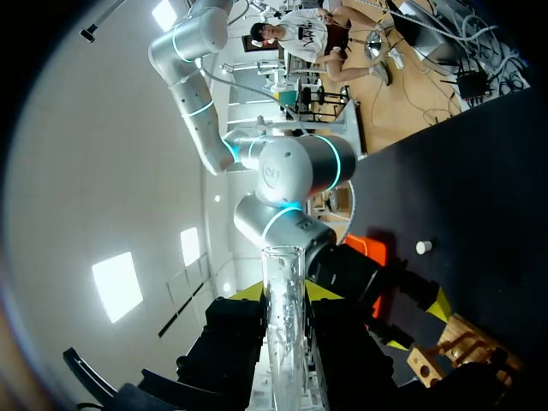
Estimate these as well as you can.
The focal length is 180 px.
**Question:** Is the surface at (255, 175) further away from the camera than the surface at (250, 158)? Return a boolean.
**Answer:** True

**Question:** Of the surface at (354, 82) and the surface at (182, 241), which sits deeper in the scene?
**Answer:** The surface at (182, 241)

**Question:** Say the depth of the surface at (176, 350).
**Answer:** 1.76 m

